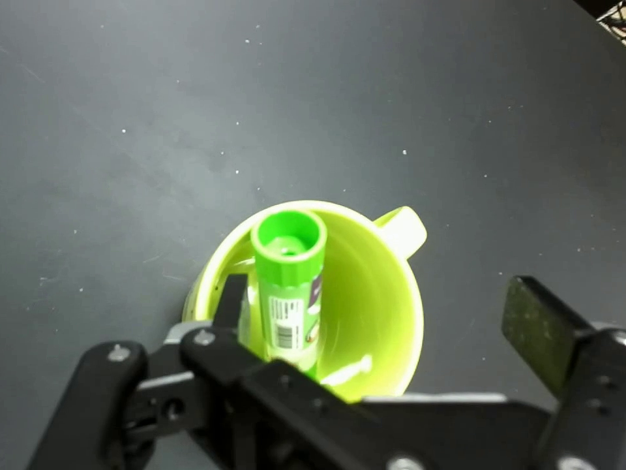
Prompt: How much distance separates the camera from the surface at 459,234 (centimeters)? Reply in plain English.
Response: Estimated at 31.7 cm.

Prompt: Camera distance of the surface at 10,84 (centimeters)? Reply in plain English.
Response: Depth: 24.4 cm.

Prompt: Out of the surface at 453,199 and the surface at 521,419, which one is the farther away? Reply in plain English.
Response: It would be the surface at 453,199.

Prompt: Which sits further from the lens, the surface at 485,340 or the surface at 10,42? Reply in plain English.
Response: It would be the surface at 485,340.

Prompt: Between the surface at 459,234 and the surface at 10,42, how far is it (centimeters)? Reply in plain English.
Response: Looks like 28.4 cm.

